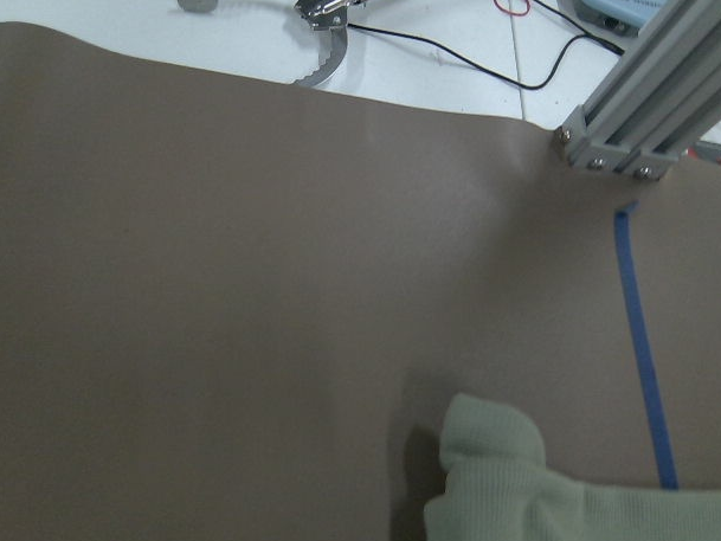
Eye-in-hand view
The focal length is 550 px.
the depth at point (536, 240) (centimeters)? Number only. 32.8
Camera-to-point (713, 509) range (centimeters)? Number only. 27.8
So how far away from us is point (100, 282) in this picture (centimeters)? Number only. 26.5
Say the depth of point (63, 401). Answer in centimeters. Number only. 24.0
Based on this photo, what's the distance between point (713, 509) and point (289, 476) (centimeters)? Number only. 21.6
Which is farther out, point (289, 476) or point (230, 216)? point (230, 216)
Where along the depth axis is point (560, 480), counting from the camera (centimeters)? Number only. 26.2
